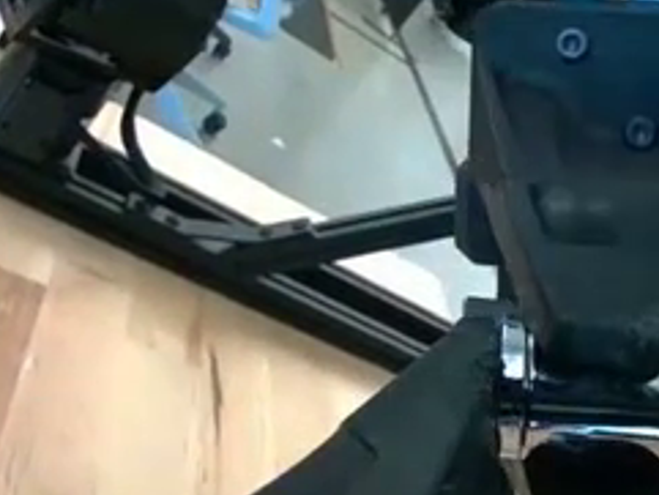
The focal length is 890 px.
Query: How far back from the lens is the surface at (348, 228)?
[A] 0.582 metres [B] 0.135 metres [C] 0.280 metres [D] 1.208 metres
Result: [A]
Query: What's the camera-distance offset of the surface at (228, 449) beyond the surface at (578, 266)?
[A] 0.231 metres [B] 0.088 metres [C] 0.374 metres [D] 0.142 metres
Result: [C]
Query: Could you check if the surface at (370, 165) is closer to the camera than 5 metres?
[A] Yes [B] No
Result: [A]
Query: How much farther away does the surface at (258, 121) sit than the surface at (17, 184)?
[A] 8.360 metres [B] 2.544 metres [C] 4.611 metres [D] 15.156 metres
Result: [B]
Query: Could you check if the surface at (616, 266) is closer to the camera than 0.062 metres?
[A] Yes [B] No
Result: [B]
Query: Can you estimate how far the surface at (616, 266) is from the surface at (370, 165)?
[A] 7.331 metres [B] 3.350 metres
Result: [B]
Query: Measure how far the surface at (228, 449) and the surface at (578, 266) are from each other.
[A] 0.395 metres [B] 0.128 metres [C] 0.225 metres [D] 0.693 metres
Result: [A]
